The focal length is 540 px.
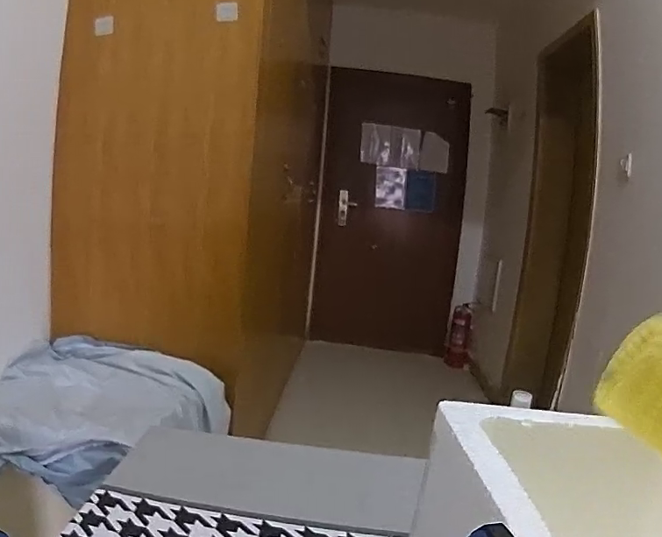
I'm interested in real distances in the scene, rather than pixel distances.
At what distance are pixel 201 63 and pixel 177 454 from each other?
1.163 m

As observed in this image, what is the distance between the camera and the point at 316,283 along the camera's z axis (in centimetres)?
399.8

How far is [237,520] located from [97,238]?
1224mm

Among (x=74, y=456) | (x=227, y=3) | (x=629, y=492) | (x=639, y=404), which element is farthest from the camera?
(x=227, y=3)

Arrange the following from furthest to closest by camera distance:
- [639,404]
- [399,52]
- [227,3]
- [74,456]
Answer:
[399,52]
[227,3]
[74,456]
[639,404]

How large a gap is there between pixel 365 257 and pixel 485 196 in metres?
1.012

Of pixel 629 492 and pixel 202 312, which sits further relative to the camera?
pixel 202 312

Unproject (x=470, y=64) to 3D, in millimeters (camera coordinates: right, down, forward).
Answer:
(1079, -1555, 3790)

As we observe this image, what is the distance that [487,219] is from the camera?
382.8 cm

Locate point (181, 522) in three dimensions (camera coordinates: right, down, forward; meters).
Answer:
(-0.119, 0.206, 0.393)

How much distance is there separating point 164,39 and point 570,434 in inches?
56.67

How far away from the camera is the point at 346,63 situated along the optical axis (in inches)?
151.22

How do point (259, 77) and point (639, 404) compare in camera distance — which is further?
point (259, 77)

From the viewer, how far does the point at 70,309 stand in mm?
1467

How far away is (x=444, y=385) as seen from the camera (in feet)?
10.961

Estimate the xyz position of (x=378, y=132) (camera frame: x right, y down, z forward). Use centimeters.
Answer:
(36.5, -99.9, 387.8)

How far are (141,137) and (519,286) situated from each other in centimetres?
222.7

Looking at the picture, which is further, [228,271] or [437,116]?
[437,116]

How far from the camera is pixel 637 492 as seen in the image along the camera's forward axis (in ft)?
0.917

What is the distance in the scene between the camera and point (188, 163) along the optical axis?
1408mm

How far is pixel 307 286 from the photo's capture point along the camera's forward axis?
358.5 cm

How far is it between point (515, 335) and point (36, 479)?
251.1 cm

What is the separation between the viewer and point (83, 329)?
57.91 inches
